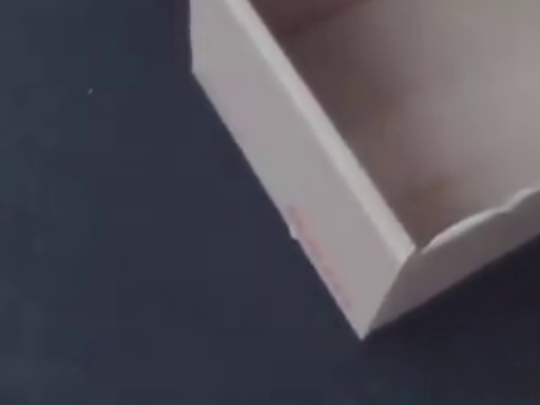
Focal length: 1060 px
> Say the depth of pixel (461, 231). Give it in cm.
30.1
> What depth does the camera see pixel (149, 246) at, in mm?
394
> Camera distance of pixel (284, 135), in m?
0.348
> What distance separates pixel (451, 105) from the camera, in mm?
423
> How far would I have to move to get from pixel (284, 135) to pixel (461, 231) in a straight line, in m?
0.075
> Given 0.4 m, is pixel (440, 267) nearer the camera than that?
Yes
